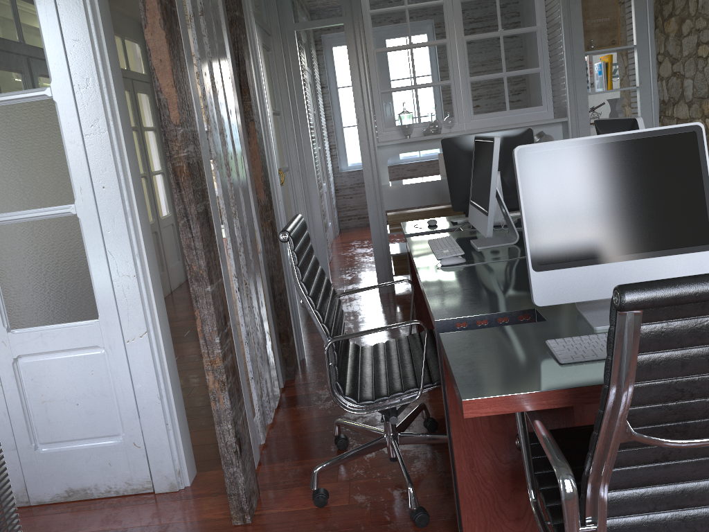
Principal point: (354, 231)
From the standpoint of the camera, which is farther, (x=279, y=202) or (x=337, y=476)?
(x=279, y=202)

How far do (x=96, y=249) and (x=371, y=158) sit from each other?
2803 mm

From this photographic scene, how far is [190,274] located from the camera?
203 cm

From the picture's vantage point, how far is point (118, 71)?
7.48 feet

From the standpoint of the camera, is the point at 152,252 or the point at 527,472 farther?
the point at 152,252

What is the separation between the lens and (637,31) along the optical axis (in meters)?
4.62

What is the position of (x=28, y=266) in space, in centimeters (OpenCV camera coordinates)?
(-124, 13, 234)

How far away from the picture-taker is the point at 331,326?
2103mm

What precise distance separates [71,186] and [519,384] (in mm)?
1781

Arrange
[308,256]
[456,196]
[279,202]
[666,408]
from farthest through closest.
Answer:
[279,202]
[456,196]
[308,256]
[666,408]

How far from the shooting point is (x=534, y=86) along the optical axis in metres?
5.05

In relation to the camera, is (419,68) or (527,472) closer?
(527,472)

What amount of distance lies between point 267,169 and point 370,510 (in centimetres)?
191

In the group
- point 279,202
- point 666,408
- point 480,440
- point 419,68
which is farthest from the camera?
point 419,68

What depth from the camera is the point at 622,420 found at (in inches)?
40.0

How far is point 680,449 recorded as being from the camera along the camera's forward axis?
3.54 ft

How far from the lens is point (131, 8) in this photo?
5.71 meters

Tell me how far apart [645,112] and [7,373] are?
178 inches

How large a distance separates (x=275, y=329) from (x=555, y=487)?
6.85 feet

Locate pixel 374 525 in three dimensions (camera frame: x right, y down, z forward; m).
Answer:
(0.07, 0.99, 2.07)

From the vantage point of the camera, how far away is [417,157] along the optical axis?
28.5 ft

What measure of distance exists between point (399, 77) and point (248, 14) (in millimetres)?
1918

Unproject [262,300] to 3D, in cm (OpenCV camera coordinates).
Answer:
(-46, 34, 304)
